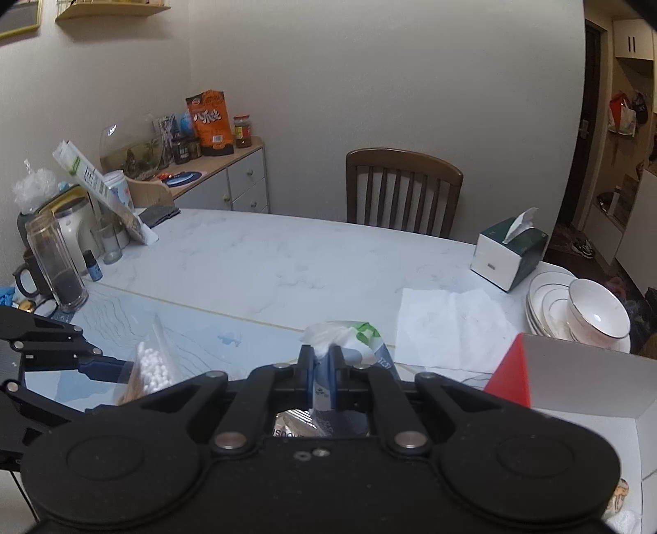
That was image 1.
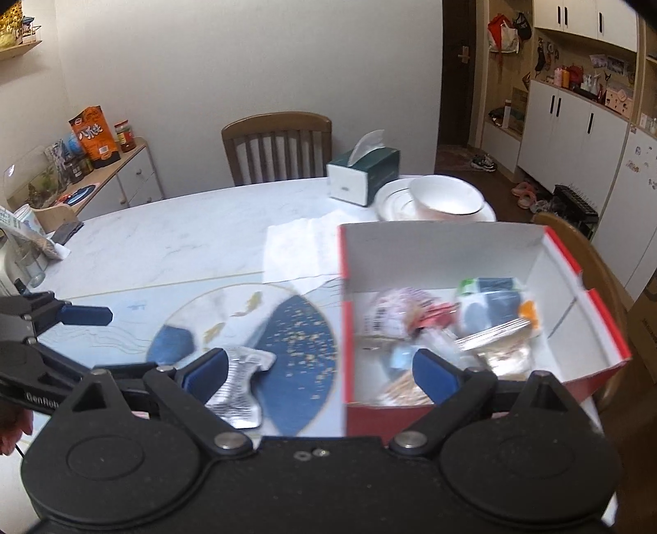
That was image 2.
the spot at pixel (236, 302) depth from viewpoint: 0.40 m
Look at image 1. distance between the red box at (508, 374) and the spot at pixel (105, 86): 1.19 m
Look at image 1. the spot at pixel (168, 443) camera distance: 0.05 m
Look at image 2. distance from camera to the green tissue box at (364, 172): 0.51 m
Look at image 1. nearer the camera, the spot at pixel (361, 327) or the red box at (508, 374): the spot at pixel (361, 327)
